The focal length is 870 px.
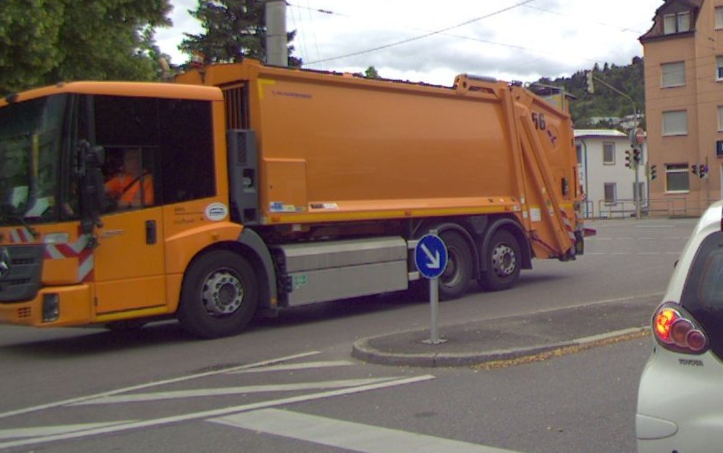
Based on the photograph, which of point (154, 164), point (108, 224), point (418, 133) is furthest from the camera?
point (418, 133)

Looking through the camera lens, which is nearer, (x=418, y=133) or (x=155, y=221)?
(x=155, y=221)

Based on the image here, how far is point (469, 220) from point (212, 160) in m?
4.45

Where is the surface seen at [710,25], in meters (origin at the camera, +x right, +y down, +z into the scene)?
(22.47, -12.55, 53.23)

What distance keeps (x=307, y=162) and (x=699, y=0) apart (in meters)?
49.6

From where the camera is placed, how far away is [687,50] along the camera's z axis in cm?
5464

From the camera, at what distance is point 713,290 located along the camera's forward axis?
11.8 ft

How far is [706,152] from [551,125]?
43.0 metres

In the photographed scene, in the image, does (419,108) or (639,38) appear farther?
(639,38)

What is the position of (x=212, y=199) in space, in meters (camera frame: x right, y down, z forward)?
(-1.68, -0.32, 10.80)

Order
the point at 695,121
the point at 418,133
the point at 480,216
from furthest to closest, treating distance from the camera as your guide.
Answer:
the point at 695,121
the point at 480,216
the point at 418,133

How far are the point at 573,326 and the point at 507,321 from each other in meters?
0.71

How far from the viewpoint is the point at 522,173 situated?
48.2 ft

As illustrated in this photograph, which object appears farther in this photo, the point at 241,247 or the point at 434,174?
the point at 434,174

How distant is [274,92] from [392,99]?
205 centimetres

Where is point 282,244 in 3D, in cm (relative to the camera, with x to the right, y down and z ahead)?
(-94, 21, 1134)

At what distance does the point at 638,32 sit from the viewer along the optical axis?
5687 centimetres

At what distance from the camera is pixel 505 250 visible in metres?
14.3

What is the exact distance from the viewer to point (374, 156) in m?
12.4

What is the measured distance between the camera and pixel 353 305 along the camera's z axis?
12.7 m

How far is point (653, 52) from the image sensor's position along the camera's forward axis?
56.3 metres

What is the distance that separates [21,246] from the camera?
1089 cm

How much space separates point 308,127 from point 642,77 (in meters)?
50.1
